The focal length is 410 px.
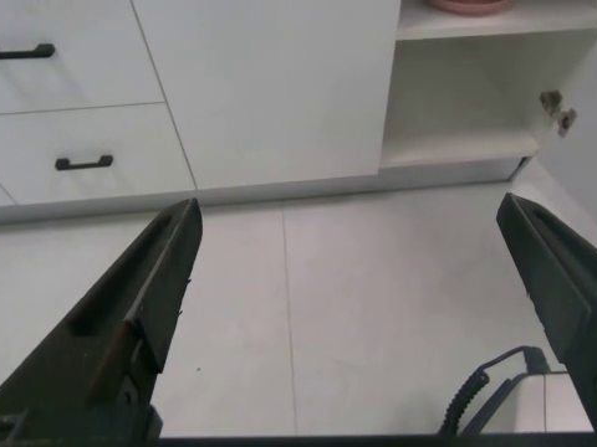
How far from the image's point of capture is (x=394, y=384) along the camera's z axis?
26.37 inches

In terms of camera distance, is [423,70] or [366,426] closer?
[366,426]

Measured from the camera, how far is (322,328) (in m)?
0.74

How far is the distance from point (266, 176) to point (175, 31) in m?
0.31

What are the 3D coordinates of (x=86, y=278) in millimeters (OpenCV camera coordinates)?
(-427, 112, 831)

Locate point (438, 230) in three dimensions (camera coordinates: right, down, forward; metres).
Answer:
(0.304, 0.015, 0.862)

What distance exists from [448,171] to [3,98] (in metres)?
0.85

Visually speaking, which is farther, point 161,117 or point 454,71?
point 454,71

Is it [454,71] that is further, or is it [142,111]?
[454,71]

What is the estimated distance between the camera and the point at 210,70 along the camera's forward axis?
63.9 centimetres

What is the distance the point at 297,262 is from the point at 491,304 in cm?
38.8

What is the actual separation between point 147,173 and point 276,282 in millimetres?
328

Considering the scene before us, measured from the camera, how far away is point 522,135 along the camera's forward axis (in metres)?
0.84

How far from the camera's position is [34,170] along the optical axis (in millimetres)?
772

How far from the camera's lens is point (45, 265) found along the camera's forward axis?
0.86m

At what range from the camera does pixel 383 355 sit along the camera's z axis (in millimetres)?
700

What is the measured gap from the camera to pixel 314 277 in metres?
0.81

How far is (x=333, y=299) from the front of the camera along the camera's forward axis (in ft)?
2.53

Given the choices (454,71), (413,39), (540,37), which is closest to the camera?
(413,39)

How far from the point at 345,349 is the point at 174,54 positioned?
1.830 feet

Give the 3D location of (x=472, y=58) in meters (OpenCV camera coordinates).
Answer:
(0.454, -0.432, 1.031)

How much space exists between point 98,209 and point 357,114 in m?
0.61

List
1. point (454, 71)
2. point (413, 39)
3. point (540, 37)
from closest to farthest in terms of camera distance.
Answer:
1. point (413, 39)
2. point (540, 37)
3. point (454, 71)
